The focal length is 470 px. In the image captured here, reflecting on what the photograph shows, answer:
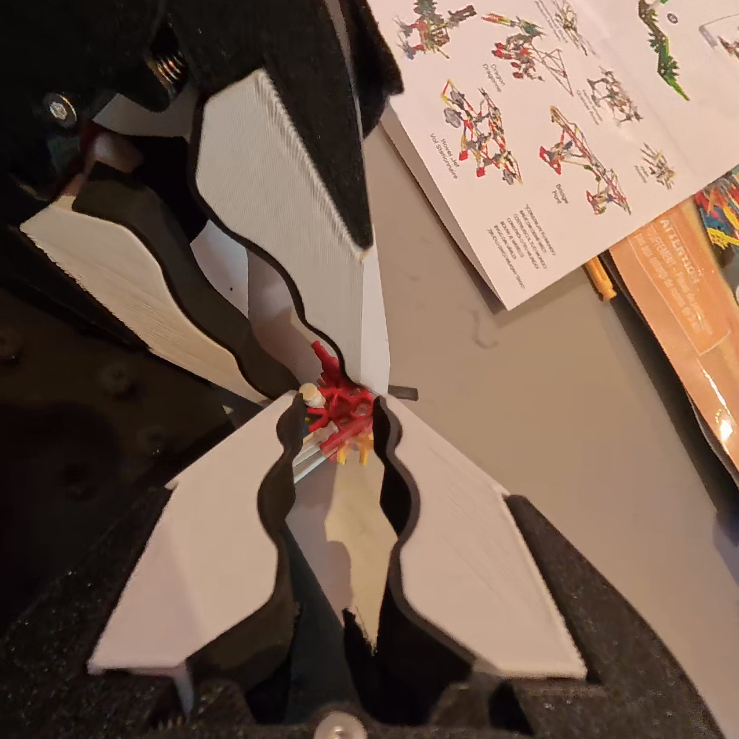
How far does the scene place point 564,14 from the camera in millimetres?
270

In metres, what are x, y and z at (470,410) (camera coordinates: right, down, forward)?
(0.042, 0.021, 0.204)

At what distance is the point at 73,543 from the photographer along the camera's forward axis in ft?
0.398

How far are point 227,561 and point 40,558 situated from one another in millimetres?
84

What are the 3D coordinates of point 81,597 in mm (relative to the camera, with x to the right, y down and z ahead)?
(-44, 35, 64)

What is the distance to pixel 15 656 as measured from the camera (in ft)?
0.179

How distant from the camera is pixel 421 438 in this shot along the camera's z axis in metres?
0.110

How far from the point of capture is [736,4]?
1.096 feet

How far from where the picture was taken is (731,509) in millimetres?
243

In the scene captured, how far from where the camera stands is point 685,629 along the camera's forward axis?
0.700ft

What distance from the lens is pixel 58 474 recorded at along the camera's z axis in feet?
0.411

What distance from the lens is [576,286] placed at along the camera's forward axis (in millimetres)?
245

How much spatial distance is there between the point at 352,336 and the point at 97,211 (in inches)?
2.58

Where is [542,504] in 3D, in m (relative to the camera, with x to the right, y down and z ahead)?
(0.076, 0.063, 0.204)
